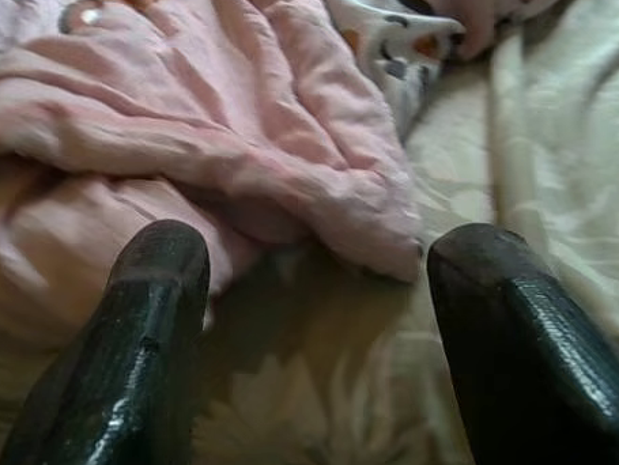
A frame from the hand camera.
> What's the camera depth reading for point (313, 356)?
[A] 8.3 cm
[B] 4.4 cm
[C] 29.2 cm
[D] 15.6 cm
C
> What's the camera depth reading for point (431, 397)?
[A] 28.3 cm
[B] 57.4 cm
A
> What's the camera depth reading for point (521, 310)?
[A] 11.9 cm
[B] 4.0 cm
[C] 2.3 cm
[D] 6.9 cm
D
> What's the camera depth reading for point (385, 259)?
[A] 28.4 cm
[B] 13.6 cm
A
